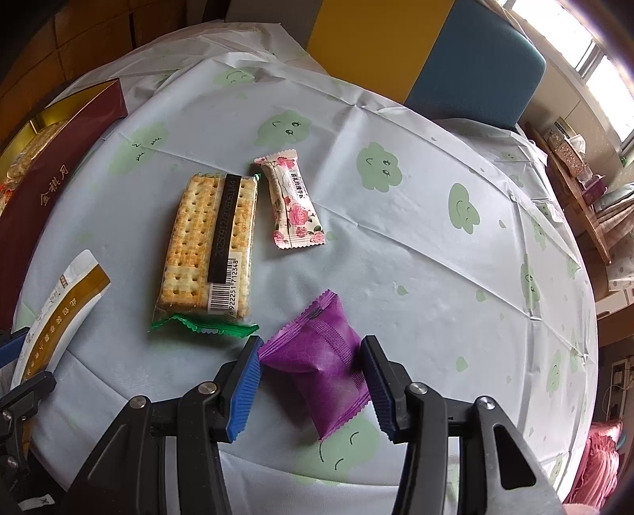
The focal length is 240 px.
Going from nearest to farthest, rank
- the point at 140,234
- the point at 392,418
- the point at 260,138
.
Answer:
the point at 392,418
the point at 140,234
the point at 260,138

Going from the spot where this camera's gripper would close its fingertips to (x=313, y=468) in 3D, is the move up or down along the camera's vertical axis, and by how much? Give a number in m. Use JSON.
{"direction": "down", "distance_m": 0.069}

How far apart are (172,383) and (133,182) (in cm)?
15.0

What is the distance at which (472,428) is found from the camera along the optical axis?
5.7cm

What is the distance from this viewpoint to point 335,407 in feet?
0.34

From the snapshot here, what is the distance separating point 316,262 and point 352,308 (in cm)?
3.6

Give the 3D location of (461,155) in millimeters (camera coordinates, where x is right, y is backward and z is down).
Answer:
(195, -244, -158)

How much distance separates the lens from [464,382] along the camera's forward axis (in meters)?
0.14

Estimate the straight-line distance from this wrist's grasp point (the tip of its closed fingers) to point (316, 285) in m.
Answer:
0.04

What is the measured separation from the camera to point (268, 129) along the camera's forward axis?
0.611 feet

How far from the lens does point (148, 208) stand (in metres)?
0.14

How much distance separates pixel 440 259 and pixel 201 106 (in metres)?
0.27

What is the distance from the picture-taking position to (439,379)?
138 mm

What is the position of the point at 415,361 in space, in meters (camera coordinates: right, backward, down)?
(0.067, -0.141, 0.055)

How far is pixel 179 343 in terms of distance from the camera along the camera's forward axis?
0.377ft

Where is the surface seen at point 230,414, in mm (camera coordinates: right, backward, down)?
(-27, -68, 46)

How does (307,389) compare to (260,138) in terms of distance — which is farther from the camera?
(260,138)

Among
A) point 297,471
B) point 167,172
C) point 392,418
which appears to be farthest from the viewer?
point 167,172

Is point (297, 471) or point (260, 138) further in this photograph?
point (260, 138)

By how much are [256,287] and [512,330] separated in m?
0.23

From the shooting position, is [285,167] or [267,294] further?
[285,167]

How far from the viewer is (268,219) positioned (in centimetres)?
15.4

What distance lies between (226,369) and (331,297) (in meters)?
0.07

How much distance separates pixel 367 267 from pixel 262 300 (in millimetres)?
71

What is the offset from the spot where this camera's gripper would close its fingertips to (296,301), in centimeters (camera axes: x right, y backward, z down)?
(-1.0, -1.0, -2.2)

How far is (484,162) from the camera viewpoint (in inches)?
10.11

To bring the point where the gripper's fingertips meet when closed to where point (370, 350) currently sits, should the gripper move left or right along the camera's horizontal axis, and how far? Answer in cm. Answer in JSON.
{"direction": "right", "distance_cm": 2.5}
